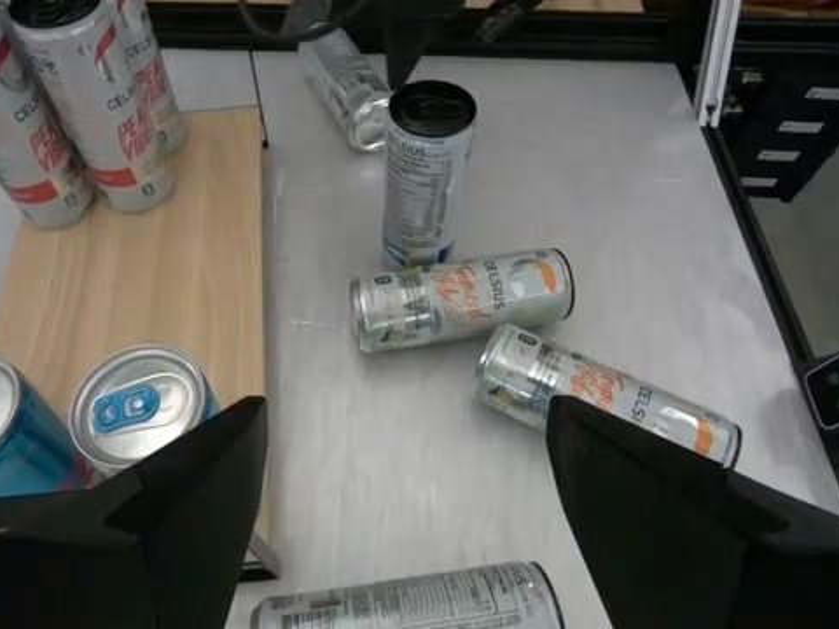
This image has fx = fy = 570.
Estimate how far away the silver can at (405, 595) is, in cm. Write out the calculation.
Actual size ~ 13.3 cm
Opposite edges: (296, 595), (554, 595)
Size in pixels = 554 - 296 = 258 px
Distance from the camera = focal length * actual size / size in pixels = 570 * 13.3 / 258 = 29.4 cm
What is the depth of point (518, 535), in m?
0.354
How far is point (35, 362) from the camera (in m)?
0.379
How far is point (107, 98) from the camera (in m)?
0.368
